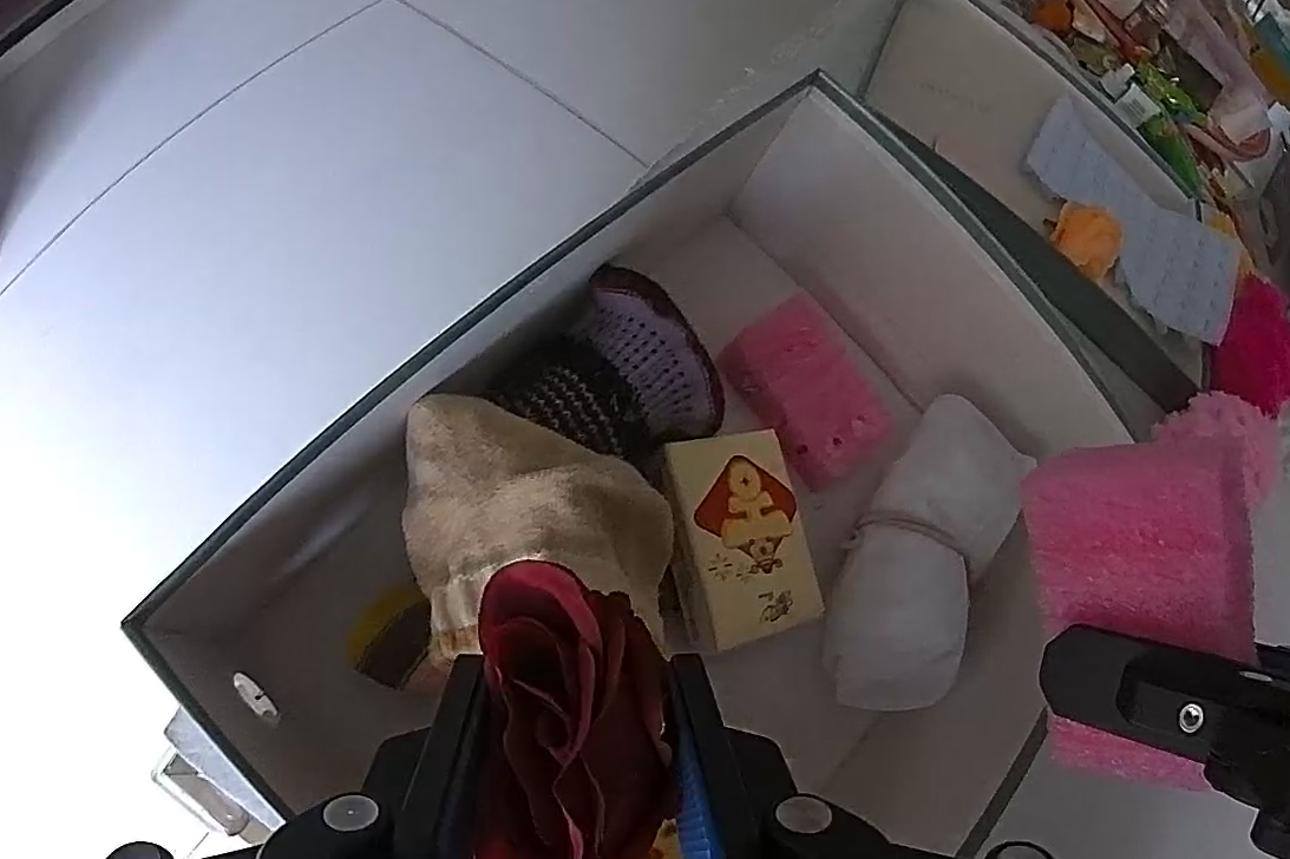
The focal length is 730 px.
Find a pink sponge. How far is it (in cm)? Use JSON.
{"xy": [792, 367], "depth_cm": 27.7}
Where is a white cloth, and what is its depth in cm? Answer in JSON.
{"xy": [942, 510], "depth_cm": 24.4}
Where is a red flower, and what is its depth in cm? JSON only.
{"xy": [575, 798], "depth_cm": 9.4}
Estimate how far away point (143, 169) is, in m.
0.837
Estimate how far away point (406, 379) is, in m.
0.170
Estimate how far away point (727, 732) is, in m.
0.095
